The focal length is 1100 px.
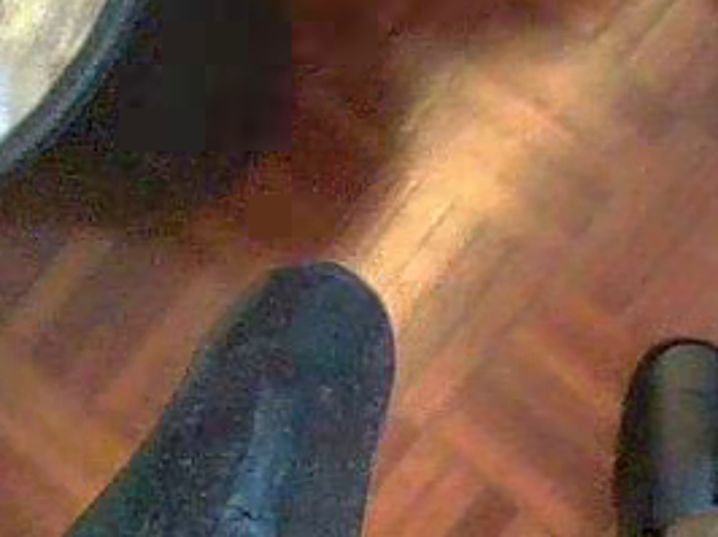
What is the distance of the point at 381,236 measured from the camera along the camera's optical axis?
65.3cm

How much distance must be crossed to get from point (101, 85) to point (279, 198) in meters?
0.259

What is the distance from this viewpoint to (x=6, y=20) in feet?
1.671

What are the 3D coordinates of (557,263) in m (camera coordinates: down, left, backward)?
(-0.003, -0.116, -0.630)

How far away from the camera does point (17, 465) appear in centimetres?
69.0

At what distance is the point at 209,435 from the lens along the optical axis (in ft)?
0.237

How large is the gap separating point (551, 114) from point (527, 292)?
0.351 feet

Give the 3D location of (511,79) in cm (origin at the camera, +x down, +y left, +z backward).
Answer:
(-11.2, -9.1, -64.3)

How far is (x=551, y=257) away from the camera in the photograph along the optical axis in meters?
0.631

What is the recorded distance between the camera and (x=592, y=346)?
624mm

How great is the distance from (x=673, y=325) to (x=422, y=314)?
0.148 meters

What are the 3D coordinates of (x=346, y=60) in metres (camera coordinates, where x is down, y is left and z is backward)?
(-0.124, 0.006, -0.662)

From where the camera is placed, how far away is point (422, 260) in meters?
0.649

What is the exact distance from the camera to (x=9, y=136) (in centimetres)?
40.3

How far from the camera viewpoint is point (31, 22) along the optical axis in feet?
1.659

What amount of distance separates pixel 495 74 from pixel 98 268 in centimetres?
26.3

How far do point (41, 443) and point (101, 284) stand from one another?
0.101 m

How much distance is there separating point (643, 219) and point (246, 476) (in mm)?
581

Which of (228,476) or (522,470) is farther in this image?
(522,470)

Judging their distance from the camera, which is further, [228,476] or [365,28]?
[365,28]

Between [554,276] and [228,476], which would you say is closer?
[228,476]
